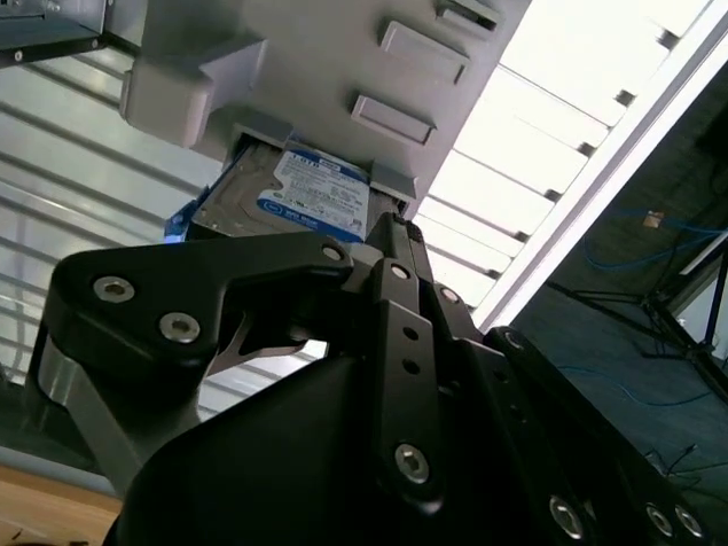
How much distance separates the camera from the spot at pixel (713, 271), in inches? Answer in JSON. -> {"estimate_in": 45.1}
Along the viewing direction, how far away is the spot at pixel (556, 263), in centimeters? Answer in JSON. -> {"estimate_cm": 37.5}
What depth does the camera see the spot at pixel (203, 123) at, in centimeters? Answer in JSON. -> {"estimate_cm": 19.0}
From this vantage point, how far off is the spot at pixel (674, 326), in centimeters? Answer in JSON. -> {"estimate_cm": 113.5}
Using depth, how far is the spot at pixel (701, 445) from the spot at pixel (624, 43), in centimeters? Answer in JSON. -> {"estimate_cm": 193.9}
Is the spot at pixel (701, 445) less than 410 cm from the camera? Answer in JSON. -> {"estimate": true}
